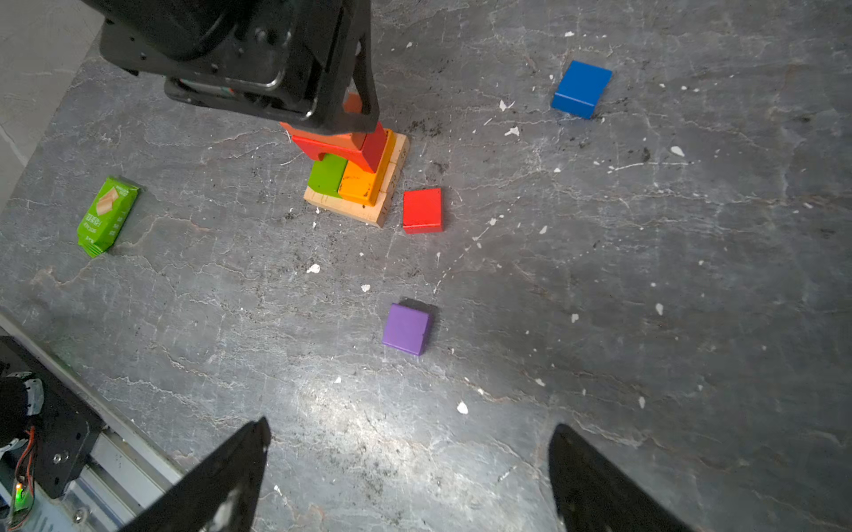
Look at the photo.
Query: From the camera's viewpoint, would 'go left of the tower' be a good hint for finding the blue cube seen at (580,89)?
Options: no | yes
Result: no
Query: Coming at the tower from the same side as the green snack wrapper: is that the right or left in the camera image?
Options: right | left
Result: left
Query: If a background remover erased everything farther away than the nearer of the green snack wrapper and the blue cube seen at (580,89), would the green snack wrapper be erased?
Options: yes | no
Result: yes
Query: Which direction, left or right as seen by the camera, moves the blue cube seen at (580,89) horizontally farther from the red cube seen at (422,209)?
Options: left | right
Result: right
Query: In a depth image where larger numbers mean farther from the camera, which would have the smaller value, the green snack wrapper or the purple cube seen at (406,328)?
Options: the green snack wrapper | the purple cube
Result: the purple cube
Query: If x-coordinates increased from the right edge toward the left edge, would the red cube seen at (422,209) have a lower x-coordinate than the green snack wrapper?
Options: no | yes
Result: yes
